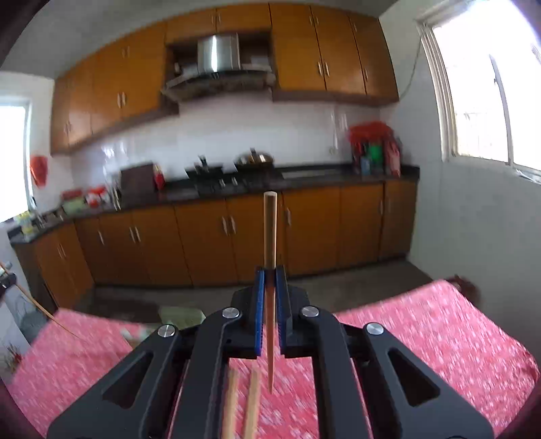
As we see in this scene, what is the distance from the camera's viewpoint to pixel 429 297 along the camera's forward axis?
15.70 inches

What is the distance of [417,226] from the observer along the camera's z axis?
57.41 inches

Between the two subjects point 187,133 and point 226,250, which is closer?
point 226,250

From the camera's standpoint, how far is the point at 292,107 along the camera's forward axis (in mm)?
1694

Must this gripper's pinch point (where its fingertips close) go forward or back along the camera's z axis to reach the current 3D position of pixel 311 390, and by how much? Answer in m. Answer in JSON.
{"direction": "forward", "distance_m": 0.120}

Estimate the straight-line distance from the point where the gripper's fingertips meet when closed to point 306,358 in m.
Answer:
0.296

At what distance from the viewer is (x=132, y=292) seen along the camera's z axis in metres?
1.456

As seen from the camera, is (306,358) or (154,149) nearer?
(306,358)

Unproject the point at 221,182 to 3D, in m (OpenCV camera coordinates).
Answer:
(-0.351, -0.268, 1.486)

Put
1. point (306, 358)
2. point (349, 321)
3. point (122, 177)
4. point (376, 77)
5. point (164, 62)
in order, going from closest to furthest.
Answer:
1. point (306, 358)
2. point (349, 321)
3. point (164, 62)
4. point (376, 77)
5. point (122, 177)

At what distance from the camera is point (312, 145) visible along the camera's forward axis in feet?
5.942

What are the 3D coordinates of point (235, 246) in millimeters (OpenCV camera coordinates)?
(-238, 188, 1422)

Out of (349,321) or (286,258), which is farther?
(286,258)

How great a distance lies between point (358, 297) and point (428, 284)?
62.2cm

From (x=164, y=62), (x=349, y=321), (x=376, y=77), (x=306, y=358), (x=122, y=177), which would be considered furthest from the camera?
(x=122, y=177)

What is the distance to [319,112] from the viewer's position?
5.669 feet

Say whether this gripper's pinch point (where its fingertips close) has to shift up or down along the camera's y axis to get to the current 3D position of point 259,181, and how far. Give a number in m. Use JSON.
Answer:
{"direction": "up", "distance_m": 0.309}

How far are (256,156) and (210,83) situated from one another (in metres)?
0.679

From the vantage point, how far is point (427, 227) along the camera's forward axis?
1322 millimetres

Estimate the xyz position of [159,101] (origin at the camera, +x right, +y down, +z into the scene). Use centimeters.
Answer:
(-84.9, -90.2, 124.9)

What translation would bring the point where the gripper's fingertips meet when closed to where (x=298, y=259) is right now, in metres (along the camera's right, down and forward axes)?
(0.205, 0.252, 1.363)

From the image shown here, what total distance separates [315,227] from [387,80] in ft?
4.821

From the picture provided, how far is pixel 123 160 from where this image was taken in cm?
168.1

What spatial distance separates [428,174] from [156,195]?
2.181m

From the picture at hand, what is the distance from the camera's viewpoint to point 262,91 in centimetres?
162.9

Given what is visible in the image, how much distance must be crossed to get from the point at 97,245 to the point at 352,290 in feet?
6.911

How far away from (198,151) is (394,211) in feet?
5.734
